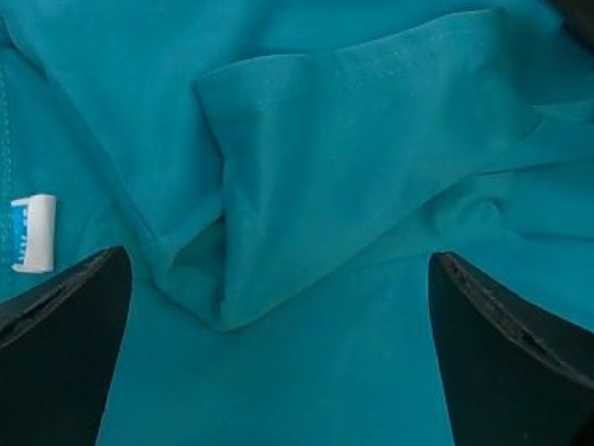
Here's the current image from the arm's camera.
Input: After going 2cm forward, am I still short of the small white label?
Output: Yes
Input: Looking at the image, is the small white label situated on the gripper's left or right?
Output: Left
